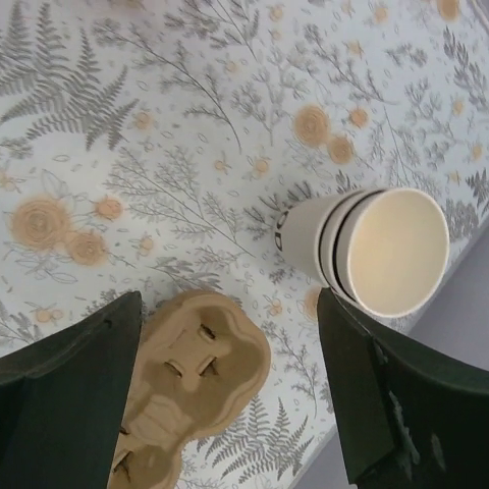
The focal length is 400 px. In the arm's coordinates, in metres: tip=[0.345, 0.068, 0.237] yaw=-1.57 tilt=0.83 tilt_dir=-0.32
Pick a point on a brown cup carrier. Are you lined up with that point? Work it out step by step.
Brown cup carrier: pixel (203, 359)
Going straight down, the gripper lands at: (152, 246)
Offset right in the image ≈ 0.040 m
Offset up in the image ≈ -0.101 m
Image right, in the arm's axes = (cos(yaw), sin(yaw)) = (cos(-1.57), sin(-1.57)) = (0.001, -1.000)
Image up, in the arm's axes = (-sin(yaw), cos(yaw)) = (1.000, 0.001)
Move = offset right * image right + offset up * image up = 0.040 * (0.001, -1.000) + (-0.101) * (1.000, 0.001) = (-0.101, -0.040) m
Target = tip + move = (0.345, 0.068) + (-0.101, -0.040) = (0.244, 0.028) m
Length of the move = sqrt((-0.101)^2 + (-0.040)^2) = 0.109 m
Lined up (within 0.02 m)? 0.109 >= 0.02, so no
